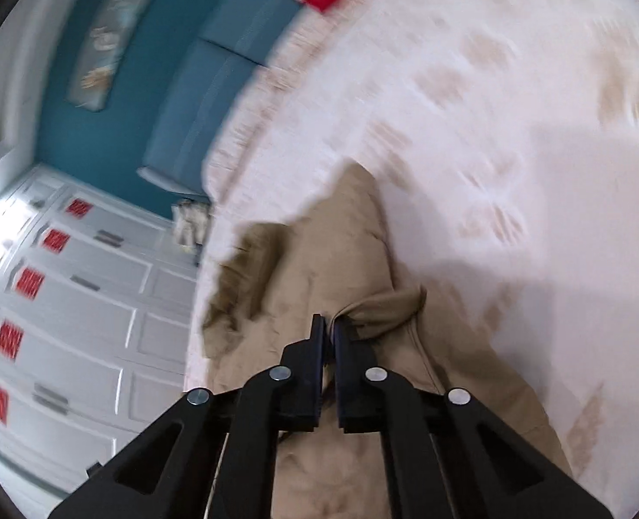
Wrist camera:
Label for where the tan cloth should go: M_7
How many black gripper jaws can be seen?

Two jaws

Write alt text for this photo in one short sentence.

A black gripper holds a crumpled tan piece of fabric on a pale patterned bed cover.

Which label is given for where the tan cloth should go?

M_7

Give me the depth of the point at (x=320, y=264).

About 18.7cm from the camera.

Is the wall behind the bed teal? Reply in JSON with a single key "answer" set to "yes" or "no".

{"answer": "yes"}

